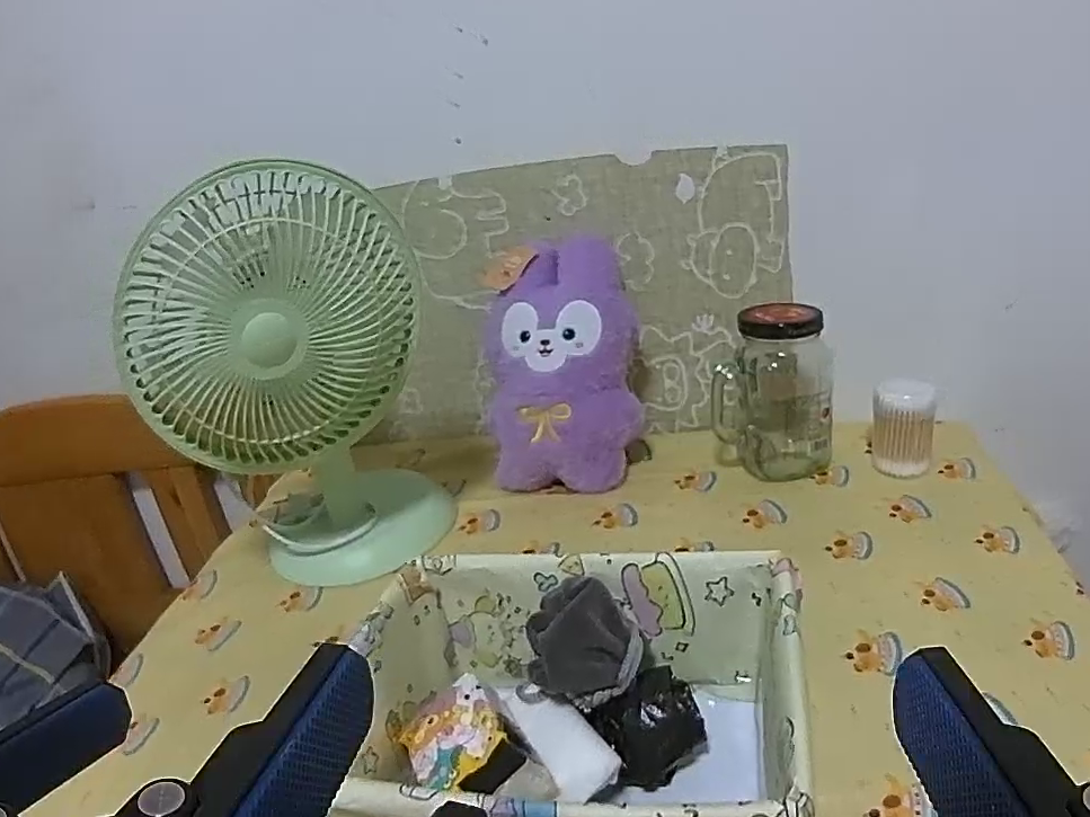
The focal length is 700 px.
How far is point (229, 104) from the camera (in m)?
0.57
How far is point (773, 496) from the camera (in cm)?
57.1
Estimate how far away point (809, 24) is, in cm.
52.6
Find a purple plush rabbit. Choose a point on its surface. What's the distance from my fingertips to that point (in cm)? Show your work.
Where the fingertips would meet: at (637, 653), depth ≈ 12.9 cm
Purple plush rabbit: at (565, 415), depth ≈ 58.4 cm
Forward = object depth − fingertip depth = 58.4 − 12.9 = 45.5 cm
Right of the fingertips ≈ -5.7 cm
Down from the fingertips ≈ -7.6 cm
Total distance = √(forward² + right² + down²) = √(45.5² + (-5.7)² + (-7.6)²) = 46.5 cm
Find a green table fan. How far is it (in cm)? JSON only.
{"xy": [264, 328], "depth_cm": 37.9}
